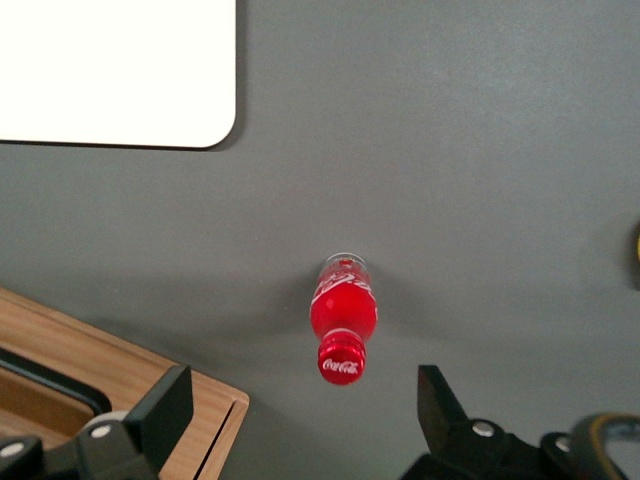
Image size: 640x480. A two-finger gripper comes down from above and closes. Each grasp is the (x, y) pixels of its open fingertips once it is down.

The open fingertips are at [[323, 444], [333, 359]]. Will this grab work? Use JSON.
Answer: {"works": false, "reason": "finger_hits_object"}

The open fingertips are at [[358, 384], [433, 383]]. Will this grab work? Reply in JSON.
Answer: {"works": false, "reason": "misses"}

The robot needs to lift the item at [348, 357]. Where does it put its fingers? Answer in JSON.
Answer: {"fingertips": [[303, 343], [379, 341]]}

